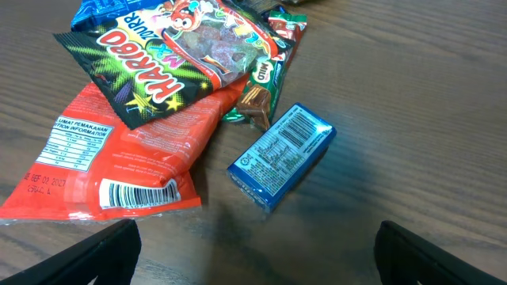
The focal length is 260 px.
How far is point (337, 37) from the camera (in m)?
0.27
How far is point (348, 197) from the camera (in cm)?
18.5
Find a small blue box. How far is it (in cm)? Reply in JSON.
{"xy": [266, 171], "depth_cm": 16.9}
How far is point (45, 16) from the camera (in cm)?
27.0
